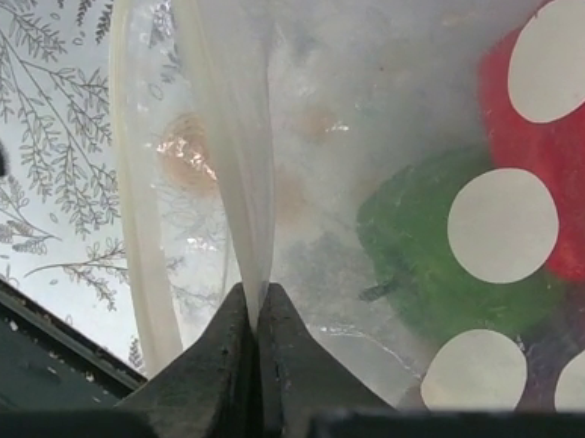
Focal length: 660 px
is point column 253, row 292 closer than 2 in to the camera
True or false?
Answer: false
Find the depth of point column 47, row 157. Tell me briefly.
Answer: Point column 47, row 157 is at a depth of 12.7 in.
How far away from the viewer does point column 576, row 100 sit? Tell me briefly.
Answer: In this image, the depth of point column 576, row 100 is roughly 6.4 in.
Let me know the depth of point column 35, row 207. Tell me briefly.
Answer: Point column 35, row 207 has a depth from the camera of 12.9 in.
